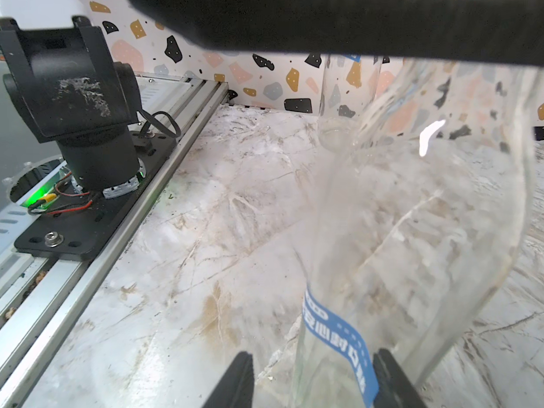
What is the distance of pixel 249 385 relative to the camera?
0.299 ft

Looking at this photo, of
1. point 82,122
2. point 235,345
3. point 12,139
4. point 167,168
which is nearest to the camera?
point 235,345

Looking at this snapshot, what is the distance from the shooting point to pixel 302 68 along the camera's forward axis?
1.813 ft

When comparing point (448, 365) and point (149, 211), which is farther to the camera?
point (149, 211)

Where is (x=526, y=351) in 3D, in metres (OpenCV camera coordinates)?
(0.214, 0.116, 0.221)

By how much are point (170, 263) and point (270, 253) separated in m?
0.093

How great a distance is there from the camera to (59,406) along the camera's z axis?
214 mm

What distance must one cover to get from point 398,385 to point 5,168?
18.49 inches

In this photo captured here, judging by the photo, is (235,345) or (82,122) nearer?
(235,345)

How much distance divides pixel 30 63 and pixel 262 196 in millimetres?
222

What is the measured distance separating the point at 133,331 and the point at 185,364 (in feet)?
0.169

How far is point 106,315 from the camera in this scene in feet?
0.847

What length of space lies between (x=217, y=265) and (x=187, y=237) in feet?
0.159

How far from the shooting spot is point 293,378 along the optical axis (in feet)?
0.713

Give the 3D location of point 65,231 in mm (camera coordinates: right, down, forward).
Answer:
(-190, 24, 307)

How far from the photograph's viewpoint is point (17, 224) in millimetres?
326

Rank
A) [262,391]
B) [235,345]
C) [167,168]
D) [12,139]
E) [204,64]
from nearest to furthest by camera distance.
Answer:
1. [262,391]
2. [235,345]
3. [167,168]
4. [12,139]
5. [204,64]

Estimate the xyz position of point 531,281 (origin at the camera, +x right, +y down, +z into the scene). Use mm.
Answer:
(266, 75, 267)

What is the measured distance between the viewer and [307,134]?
467 millimetres

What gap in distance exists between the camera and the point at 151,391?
0.714 feet

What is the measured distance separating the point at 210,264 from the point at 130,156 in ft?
0.475

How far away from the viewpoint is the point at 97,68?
26.2 centimetres
